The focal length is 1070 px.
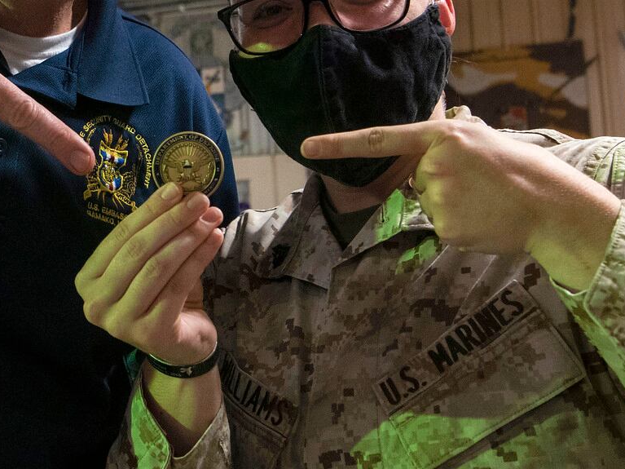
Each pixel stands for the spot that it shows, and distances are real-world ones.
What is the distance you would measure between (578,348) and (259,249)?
479mm

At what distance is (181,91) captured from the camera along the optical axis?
5.68ft

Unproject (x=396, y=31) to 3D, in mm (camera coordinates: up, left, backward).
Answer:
(271, -109, -1436)

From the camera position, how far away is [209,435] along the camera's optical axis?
1.37m

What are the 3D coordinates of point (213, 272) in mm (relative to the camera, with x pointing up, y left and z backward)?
(-57, 150, -1614)

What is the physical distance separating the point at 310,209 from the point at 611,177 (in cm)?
44

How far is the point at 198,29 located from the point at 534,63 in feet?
9.88

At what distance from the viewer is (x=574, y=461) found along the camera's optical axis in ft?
4.39

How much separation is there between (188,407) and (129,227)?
0.29 metres

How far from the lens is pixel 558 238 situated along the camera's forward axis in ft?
3.81

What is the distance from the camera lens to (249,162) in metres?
9.88

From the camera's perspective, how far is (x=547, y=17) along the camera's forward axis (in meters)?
9.50

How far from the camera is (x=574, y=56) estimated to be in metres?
9.45

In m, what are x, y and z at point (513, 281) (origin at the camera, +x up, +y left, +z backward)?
(-0.06, -0.25, -1.41)

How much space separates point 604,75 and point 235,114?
3.23m

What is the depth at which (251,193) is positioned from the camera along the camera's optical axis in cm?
969

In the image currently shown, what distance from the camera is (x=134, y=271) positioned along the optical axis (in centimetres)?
118

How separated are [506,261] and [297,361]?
309 millimetres
